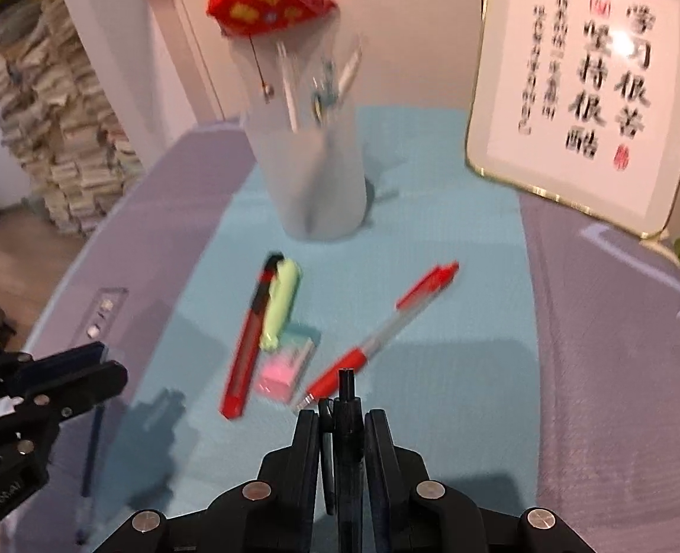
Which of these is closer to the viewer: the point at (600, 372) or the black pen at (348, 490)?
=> The black pen at (348, 490) is closer to the camera.
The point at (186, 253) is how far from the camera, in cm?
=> Close to 29.3 cm.
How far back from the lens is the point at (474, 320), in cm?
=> I'd say 21.1 cm.
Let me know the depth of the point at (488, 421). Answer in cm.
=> I'd say 16.9 cm.
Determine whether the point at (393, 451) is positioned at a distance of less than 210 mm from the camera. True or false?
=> true
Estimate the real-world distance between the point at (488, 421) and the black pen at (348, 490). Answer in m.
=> 0.098 m
